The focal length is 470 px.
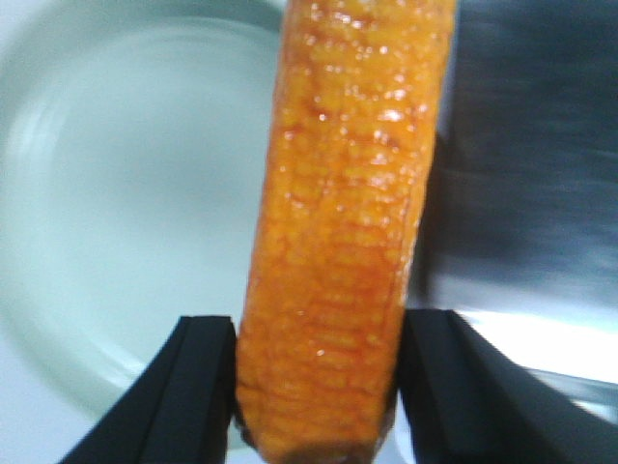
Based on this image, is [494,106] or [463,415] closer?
[463,415]

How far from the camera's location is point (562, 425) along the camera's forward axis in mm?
70

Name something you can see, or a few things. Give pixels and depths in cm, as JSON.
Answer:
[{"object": "plate", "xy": [117, 193], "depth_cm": 21.9}, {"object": "corn", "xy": [348, 222], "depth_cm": 9.5}]

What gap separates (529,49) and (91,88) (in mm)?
177

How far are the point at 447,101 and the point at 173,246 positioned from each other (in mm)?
132

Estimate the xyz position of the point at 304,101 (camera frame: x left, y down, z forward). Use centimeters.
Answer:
(0.0, -2.4, 9.6)

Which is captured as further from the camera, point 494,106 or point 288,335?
point 494,106

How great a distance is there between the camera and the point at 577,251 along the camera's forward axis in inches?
6.13

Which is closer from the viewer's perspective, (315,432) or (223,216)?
(315,432)

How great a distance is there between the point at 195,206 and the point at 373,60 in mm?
137

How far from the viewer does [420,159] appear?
0.10m

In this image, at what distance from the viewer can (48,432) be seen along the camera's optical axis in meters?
0.24

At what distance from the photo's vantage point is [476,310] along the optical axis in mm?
163

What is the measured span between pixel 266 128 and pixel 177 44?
0.171 ft

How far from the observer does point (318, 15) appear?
0.09 metres

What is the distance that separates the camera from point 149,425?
0.252ft

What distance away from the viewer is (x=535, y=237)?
0.517ft

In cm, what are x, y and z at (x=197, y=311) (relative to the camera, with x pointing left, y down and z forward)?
(4.9, 4.1, 21.6)
